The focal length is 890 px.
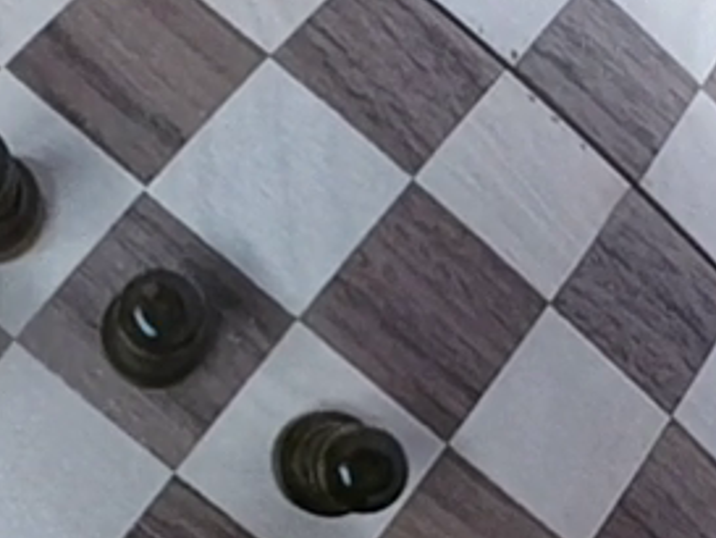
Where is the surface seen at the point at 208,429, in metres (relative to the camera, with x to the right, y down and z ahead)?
(-0.022, 0.023, 0.128)

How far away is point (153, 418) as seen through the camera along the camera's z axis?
0.126 m

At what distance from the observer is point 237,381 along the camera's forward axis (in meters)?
0.131

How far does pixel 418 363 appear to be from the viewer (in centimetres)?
13.8

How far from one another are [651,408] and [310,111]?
7.6 centimetres

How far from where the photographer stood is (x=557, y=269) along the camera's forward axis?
0.484 feet

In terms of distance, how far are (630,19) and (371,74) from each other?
56mm

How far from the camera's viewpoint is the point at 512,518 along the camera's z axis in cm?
13.7

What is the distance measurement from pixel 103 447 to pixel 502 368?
0.209 feet

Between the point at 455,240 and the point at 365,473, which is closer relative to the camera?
the point at 365,473

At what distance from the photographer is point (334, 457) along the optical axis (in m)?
0.107

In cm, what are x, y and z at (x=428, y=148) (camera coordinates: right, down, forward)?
(1.2, -2.0, 14.6)

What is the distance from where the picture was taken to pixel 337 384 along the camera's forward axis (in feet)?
0.440

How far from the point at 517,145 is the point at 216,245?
0.178 ft

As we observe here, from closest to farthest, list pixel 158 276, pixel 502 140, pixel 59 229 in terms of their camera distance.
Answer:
pixel 158 276, pixel 59 229, pixel 502 140

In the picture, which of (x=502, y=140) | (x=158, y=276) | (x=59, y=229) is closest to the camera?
(x=158, y=276)

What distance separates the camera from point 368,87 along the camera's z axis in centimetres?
14.5

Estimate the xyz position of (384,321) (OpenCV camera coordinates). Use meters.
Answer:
(0.004, 0.008, 0.138)

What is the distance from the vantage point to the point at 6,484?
11.9cm

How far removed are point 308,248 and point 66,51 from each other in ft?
0.163

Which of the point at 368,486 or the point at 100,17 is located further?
the point at 100,17

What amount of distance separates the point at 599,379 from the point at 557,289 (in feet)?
0.055

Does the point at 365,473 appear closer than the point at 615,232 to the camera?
Yes
